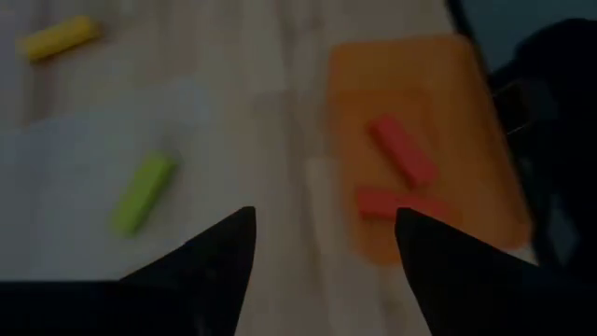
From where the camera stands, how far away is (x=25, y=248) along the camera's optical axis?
0.267 metres

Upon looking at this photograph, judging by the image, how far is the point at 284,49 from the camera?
33.2cm

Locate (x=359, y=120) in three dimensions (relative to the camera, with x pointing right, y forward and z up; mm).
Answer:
(59, 303, 50)

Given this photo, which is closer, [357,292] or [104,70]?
[357,292]

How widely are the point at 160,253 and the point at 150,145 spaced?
10.6cm

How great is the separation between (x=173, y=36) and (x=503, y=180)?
0.356 meters

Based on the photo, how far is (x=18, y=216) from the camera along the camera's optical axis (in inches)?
10.82

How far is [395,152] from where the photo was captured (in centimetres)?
28.5

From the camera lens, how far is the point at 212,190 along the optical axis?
285 mm

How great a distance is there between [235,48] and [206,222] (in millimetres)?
191

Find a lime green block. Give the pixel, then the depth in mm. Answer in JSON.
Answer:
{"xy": [143, 192], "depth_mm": 271}

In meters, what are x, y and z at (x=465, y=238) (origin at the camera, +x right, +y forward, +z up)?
(0.044, 0.079, -0.018)

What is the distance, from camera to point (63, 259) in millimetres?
265

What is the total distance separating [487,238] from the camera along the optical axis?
228 millimetres

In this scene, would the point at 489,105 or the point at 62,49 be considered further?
the point at 62,49

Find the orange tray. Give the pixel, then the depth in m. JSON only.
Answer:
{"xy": [438, 112], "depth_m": 0.302}

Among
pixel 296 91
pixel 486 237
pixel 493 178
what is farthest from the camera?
pixel 296 91

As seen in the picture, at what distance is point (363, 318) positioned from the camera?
0.833 feet

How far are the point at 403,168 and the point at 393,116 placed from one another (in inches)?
2.14
